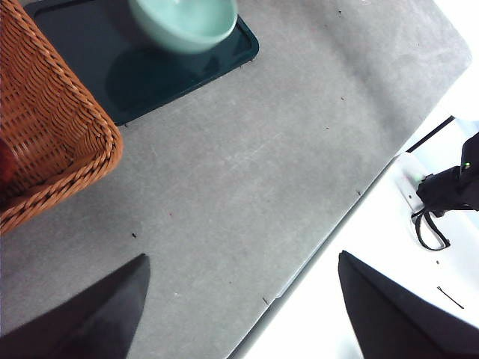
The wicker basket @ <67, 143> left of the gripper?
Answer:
Yes.
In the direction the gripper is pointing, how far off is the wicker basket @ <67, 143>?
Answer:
0.214 m.
